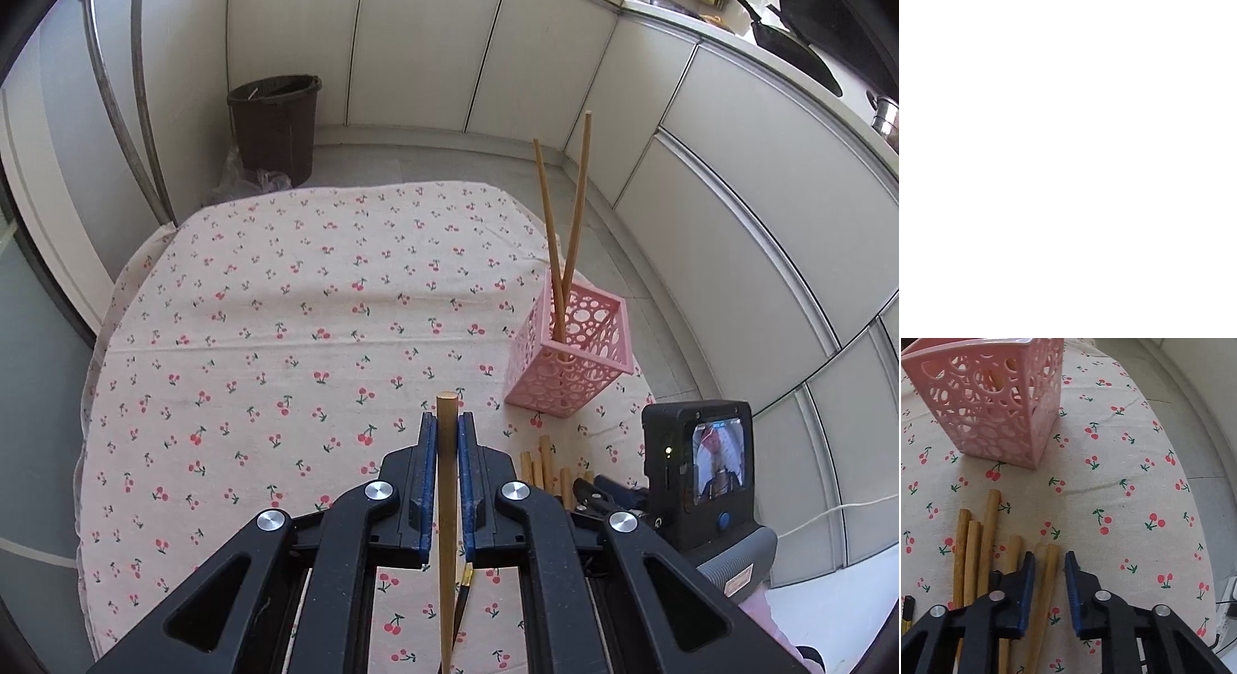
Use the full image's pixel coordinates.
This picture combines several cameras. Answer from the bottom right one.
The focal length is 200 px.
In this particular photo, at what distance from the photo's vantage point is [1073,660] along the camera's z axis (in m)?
0.103

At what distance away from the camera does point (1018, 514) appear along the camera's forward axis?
0.130m

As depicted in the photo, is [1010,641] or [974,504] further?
[974,504]

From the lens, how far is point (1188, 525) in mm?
140

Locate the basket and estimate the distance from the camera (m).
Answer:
(997, 406), 0.082 m

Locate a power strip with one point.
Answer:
(1223, 617)

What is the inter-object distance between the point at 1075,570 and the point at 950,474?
119mm

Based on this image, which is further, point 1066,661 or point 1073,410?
point 1073,410

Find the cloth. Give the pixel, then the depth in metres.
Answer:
[1027, 508], 0.132 metres

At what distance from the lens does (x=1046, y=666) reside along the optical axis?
10.0cm

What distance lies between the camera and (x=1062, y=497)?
13.7 cm

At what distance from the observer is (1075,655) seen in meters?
0.105

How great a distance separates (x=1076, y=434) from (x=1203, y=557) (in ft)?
0.492

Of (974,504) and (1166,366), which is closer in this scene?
(974,504)

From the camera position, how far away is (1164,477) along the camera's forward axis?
151 mm

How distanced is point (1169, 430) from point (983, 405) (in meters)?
0.588

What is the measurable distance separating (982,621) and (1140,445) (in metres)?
0.168

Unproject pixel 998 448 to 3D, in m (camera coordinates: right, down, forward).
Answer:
(-0.047, -0.039, 0.122)

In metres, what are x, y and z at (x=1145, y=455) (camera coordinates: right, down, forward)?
(0.066, -0.044, 0.156)

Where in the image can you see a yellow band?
(905,626)

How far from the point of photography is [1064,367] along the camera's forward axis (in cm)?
18.5
